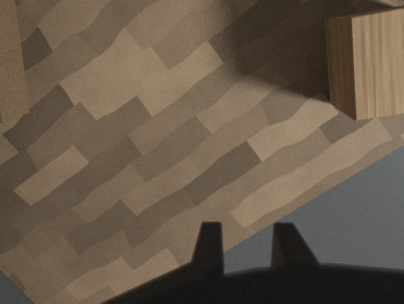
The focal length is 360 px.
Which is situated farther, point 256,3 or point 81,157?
point 81,157

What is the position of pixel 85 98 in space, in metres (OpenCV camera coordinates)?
(-0.069, -0.031, 0.213)

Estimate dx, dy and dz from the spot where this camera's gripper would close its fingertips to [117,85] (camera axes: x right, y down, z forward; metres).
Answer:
(-0.060, -0.063, 0.115)

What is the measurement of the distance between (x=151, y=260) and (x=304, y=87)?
0.489 ft

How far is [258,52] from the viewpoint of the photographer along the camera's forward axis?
19.9 cm

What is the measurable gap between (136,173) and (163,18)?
3.65 inches

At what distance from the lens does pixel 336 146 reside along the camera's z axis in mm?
214

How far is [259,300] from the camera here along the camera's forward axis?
0.086 ft

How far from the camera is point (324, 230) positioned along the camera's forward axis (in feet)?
0.77

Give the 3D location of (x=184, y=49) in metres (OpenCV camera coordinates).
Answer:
(-0.010, -0.056, 0.201)

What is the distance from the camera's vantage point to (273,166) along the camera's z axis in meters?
0.22

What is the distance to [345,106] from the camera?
7.02 inches

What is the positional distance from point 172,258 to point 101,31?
149mm

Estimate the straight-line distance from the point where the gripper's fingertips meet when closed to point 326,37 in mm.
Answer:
143

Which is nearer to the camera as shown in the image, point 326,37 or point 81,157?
point 326,37

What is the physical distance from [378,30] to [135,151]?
0.470ft

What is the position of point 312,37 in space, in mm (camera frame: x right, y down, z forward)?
(59, -61, 196)

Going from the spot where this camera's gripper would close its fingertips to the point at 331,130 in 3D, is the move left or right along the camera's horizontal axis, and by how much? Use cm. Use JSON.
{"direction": "right", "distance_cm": 6.4}

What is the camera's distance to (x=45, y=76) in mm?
210

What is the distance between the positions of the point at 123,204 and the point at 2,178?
79 millimetres

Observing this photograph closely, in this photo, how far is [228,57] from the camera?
0.659ft

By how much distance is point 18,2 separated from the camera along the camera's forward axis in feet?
0.65

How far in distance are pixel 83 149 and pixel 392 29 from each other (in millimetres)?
176
